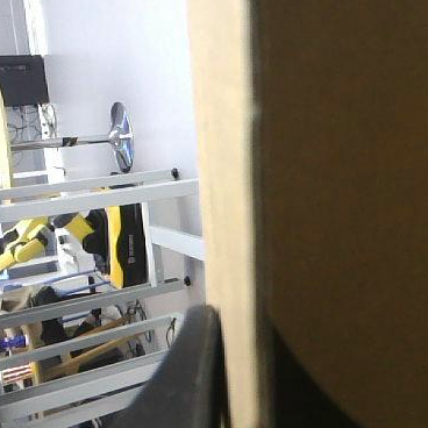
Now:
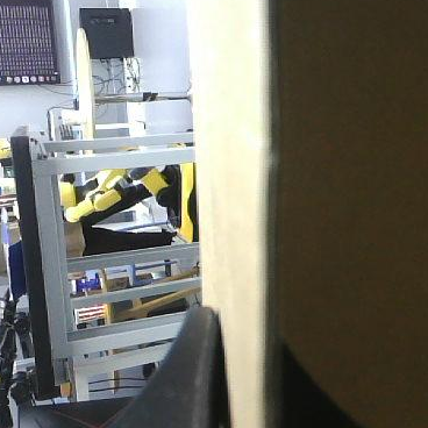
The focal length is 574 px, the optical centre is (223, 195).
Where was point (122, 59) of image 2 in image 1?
[37, 106]
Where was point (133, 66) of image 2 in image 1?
[48, 113]
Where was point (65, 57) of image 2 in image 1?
out of view
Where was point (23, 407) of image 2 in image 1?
out of view
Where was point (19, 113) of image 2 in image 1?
out of view
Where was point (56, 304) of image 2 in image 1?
out of view
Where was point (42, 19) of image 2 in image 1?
out of view
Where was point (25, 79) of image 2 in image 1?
out of view
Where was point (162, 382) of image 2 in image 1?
on the gripper
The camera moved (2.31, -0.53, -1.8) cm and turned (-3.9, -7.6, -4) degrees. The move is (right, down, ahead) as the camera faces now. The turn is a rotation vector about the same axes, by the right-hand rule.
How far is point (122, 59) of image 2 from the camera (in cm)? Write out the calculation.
In image 1: (37, 106)
Lens distortion: small
With the camera's turn undone = (37, 106) rotated by (3.9, 7.6, 4) degrees = (124, 59)
Shift in x = 124 − 122 = 2 px, too small to triangulate
Depth ≈ 561.6 cm
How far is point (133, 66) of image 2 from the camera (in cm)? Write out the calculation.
In image 1: (48, 113)
Lens distortion: small
With the camera's turn undone = (48, 113) rotated by (3.9, 7.6, 4) degrees = (134, 67)
Shift in x = 134 − 133 = 1 px, too small to triangulate
Depth ≈ 557.2 cm
